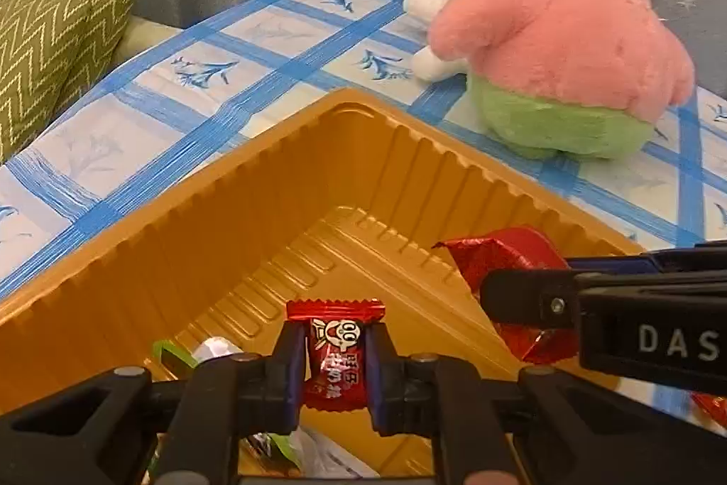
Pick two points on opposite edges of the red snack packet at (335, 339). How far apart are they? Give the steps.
Actual size ≈ 3.1 cm
Edges: (335, 300), (335, 410)
Size in the image = 410 − 300 = 110 px
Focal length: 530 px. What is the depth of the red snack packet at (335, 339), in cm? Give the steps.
Depth = focal length × actual size ÷ size in the image = 530 × 3.1 ÷ 110 = 14.9 cm
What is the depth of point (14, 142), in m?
0.692
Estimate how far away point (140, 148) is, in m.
0.361
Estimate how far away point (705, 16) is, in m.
0.487
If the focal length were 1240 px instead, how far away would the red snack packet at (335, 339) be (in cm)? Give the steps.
Depth = focal length × actual size ÷ size in the image = 1240 × 3.1 ÷ 110 = 34.9 cm
